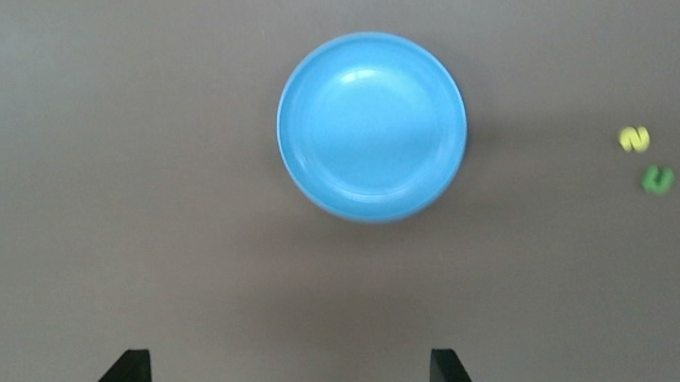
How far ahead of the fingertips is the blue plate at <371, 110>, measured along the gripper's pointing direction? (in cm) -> That'd be 36.1cm.
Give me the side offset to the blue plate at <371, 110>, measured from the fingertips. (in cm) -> Probably 6.3cm right.
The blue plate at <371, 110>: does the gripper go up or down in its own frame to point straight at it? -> Go up.
